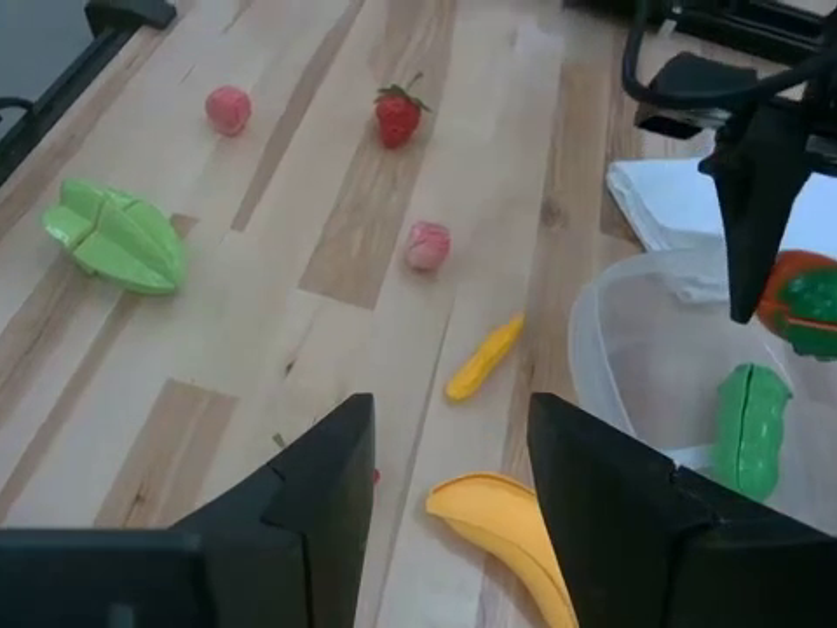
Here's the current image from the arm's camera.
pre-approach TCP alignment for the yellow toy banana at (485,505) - 2.9cm right, then 11.3cm down
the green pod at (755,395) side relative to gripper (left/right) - right
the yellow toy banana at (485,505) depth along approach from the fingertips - 11.5cm
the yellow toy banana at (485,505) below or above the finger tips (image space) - below
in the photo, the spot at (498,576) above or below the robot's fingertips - below
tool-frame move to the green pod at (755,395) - 18.5cm right, then 9.0cm down, then 17.8cm forward
